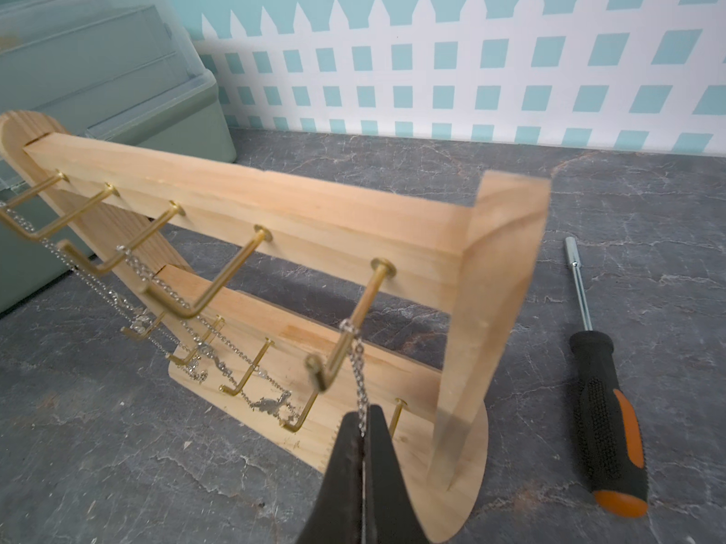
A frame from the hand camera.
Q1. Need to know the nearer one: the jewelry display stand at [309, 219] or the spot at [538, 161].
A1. jewelry display stand at [309, 219]

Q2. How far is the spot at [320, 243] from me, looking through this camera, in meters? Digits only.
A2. 0.085

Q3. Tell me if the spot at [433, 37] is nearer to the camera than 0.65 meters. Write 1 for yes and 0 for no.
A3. 1

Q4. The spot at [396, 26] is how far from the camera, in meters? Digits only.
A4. 0.404

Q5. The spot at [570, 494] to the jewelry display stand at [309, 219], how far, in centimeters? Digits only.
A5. 21.7

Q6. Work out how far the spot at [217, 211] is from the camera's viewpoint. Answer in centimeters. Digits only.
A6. 9.9

